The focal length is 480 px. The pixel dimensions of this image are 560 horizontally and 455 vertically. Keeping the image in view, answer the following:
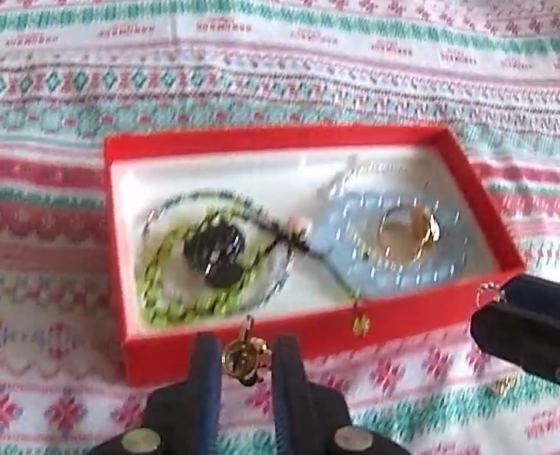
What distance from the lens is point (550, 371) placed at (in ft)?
0.40

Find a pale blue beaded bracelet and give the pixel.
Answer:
(408, 266)

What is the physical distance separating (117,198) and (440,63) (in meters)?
0.32

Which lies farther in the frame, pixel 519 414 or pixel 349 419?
pixel 519 414

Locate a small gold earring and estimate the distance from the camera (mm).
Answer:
(243, 359), 123 mm

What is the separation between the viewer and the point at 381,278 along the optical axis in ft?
0.66

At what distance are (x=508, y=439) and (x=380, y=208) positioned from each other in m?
0.14

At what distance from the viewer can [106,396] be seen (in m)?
0.18

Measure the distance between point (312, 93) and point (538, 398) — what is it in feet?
0.77

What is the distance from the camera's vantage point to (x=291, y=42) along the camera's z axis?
340mm

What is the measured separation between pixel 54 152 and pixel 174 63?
0.335ft

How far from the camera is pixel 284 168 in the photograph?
22.5 cm

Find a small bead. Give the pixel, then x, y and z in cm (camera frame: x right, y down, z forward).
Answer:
(359, 322), at (2.9, 3.4, 16.9)

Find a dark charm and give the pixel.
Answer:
[214,254]

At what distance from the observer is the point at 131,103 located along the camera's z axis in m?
0.26

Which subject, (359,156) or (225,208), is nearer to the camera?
(225,208)

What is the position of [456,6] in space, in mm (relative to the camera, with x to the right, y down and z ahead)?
(184, -224, 427)

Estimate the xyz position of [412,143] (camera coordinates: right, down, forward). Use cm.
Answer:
(7.2, -4.5, 24.8)

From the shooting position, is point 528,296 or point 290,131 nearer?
point 528,296

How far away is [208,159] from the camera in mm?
212

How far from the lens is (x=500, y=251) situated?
0.708 ft
